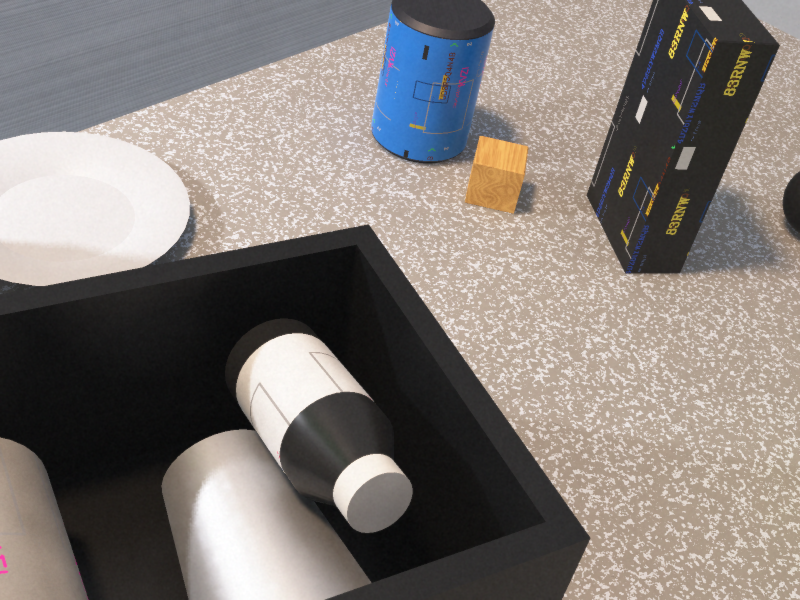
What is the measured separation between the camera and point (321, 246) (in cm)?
51.8

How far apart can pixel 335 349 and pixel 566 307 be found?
19.4 centimetres

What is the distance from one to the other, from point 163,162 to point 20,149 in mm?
94

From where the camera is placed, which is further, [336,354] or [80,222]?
[80,222]

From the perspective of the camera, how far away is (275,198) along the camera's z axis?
737mm

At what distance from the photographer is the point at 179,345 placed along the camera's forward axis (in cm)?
51.3

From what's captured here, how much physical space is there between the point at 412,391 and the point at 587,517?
0.462 ft

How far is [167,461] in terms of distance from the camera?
21.81 inches

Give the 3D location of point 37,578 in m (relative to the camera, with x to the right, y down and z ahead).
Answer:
(-0.137, 0.105, 0.404)

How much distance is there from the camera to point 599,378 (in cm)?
65.5

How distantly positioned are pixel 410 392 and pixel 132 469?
155 millimetres

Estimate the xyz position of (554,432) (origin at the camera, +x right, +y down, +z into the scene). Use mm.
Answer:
(89, 76, 616)

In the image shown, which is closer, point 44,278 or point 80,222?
point 44,278

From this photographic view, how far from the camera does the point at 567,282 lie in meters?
0.719

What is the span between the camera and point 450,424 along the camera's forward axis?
0.472 metres

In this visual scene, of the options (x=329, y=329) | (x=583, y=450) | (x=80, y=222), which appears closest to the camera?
(x=329, y=329)

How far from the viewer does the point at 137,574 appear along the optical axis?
503mm
